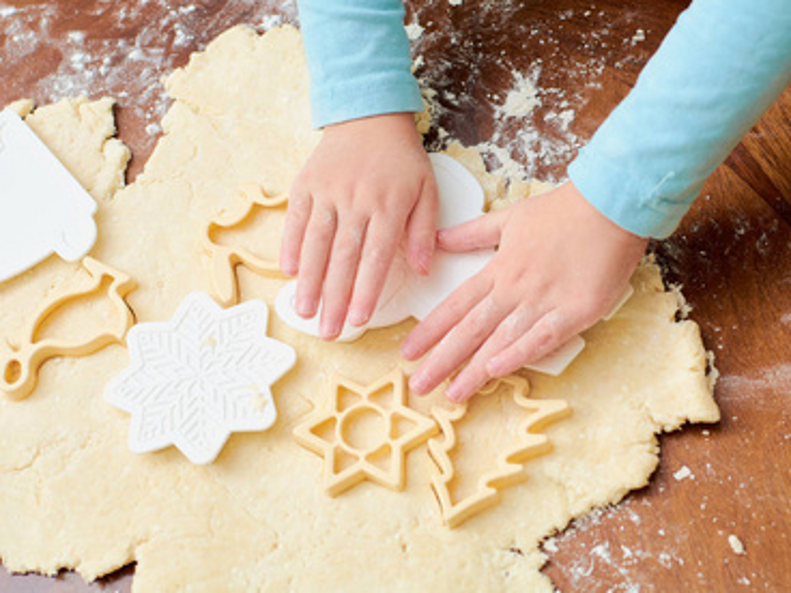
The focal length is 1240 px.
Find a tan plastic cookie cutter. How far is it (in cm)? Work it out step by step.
Position in the image: (506, 460)
Opposite edges: (439, 503), (562, 400)
Size in the image = sqrt((562 - 439)**2 + (503 - 400)**2) = 160 px
Physical size ~ 7.1 cm
Depth = focal length * physical size / size in the image = 1240 * 7.1 / 160 = 55.0 cm
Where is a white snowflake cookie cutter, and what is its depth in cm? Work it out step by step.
Position in the image: (200, 377)
Opposite edges: (127, 439), (265, 336)
Size in the image = sqrt((265 - 127)**2 + (439 - 336)**2) = 172 px
Physical size ~ 8.0 cm
Depth = focal length * physical size / size in the image = 1240 * 8.0 / 172 = 57.7 cm
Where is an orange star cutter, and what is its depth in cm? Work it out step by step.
Position in the image: (364, 432)
Opposite edges: (319, 454), (415, 411)
Size in the image = sqrt((415 - 319)**2 + (454 - 411)**2) = 105 px
Physical size ~ 4.8 cm
Depth = focal length * physical size / size in the image = 1240 * 4.8 / 105 = 56.7 cm
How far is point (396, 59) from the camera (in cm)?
63.4
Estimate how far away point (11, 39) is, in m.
0.722
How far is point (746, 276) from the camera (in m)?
0.597
